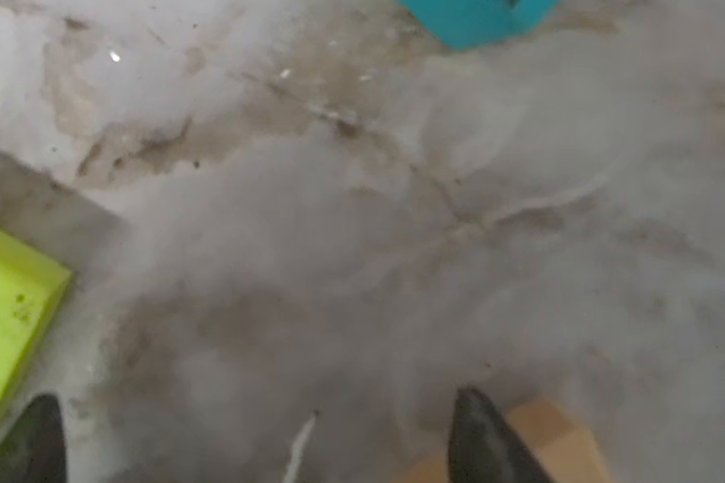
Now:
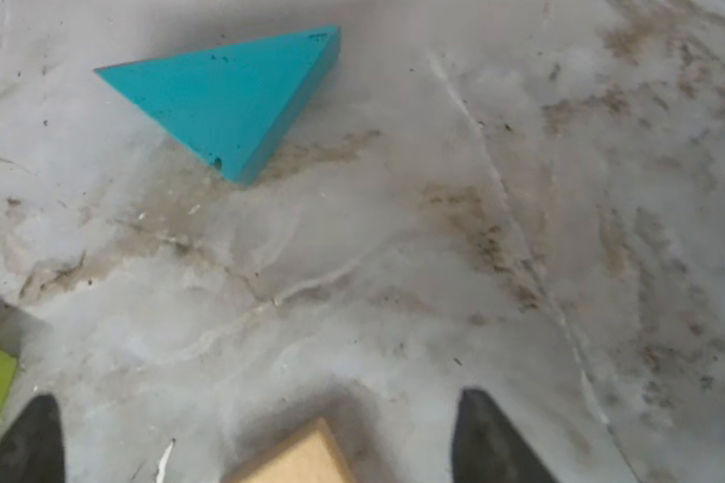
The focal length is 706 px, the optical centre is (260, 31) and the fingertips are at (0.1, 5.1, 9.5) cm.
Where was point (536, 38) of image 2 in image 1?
out of view
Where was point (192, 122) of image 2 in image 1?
out of view
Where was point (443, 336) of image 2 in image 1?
[717, 296]
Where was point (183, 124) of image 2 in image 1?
out of view
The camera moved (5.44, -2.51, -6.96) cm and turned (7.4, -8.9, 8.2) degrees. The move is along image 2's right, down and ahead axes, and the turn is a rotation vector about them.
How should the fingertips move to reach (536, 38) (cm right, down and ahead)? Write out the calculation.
Match in image 1: out of view, so can't triangulate
Depth ≈ 18.1 cm
Right of the camera = (x − centre x) × depth / focal length = (536 − 260) × 18.1 / 706 = 7.1 cm
Down from the camera = (y − centre y) × depth / focal length = (38 − 31) × 18.1 / 706 = 0.2 cm
From the fingertips = (right, down, depth) − fingertips = (7.1, 0.2, 18.1) − (0.1, 5.1, 9.5) = (7.0, -4.9, 8.6) cm
Between the fingers? no
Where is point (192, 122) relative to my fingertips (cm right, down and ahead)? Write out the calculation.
Match in image 1: out of view, so can't triangulate
Depth ≈ 15.7 cm
Right of the camera = (x − centre x) × depth / focal length = (192 − 260) × 15.7 / 706 = -1.5 cm
Down from the camera = (y − centre y) × depth / focal length = (122 − 31) × 15.7 / 706 = 2.0 cm
From the fingertips = (right, down, depth) − fingertips = (-1.5, 2.0, 15.7) − (0.1, 5.1, 9.5) = (-1.6, -3.1, 6.2) cm
Between the fingers? no
